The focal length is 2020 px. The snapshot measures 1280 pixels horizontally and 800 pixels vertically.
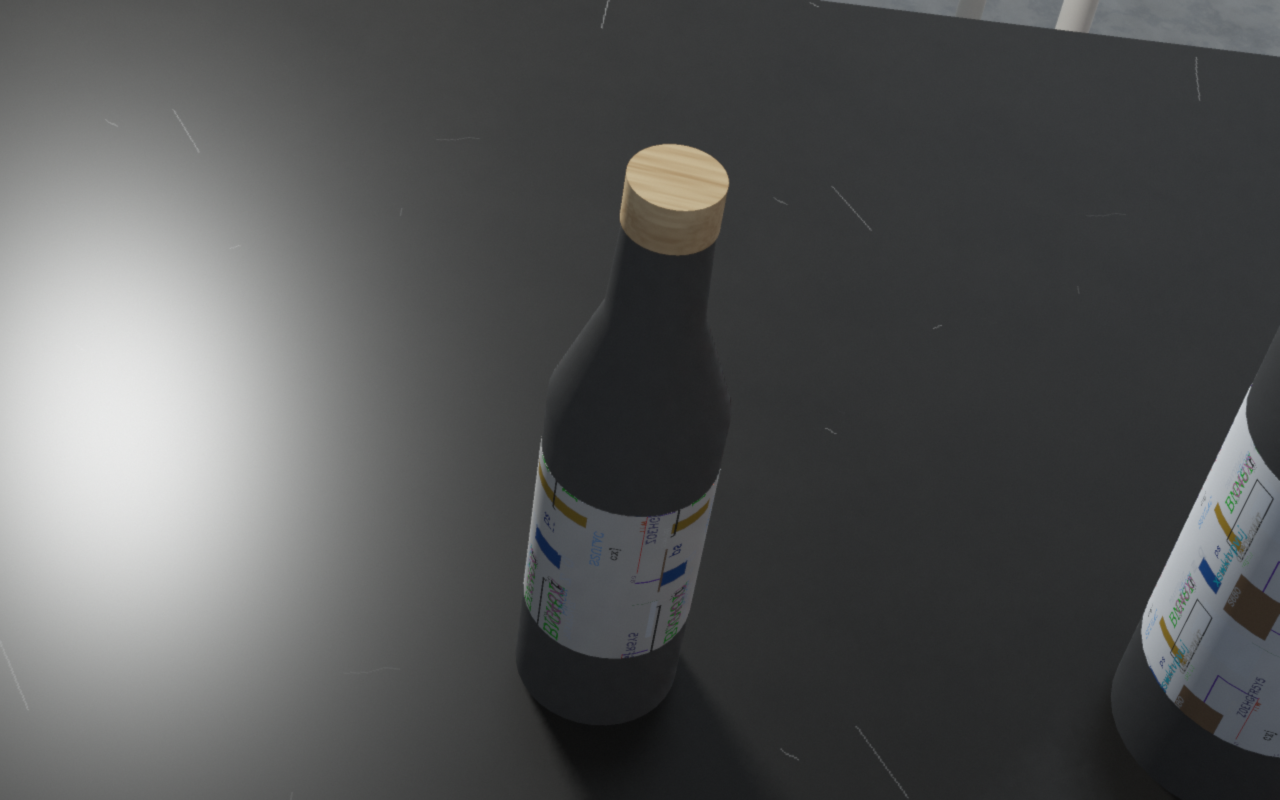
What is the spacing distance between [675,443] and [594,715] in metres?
0.14

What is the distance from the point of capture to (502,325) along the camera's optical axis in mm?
869

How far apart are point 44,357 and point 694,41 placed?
37.9cm

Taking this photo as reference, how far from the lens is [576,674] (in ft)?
2.33

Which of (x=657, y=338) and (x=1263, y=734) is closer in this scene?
(x=657, y=338)

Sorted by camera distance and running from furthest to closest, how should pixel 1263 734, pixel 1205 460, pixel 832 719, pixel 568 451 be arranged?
1. pixel 1205 460
2. pixel 832 719
3. pixel 1263 734
4. pixel 568 451

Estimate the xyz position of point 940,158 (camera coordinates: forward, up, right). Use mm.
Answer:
(988, 118, 147)

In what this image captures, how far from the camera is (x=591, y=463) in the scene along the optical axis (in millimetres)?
636

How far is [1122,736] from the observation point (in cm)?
75.3

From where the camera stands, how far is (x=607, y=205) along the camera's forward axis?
93.3 cm

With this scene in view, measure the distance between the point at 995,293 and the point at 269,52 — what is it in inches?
14.48

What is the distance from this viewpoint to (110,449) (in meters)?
0.79

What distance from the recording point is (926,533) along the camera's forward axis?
81.4 cm

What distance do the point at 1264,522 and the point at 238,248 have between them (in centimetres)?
45.5

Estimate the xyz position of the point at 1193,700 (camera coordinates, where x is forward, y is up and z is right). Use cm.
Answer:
(70.8, -10.5, 19.4)

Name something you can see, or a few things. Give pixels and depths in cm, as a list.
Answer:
- bottle [630, 458]: 63.1 cm

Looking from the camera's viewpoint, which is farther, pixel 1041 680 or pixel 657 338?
pixel 1041 680

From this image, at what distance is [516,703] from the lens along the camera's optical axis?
2.404 ft
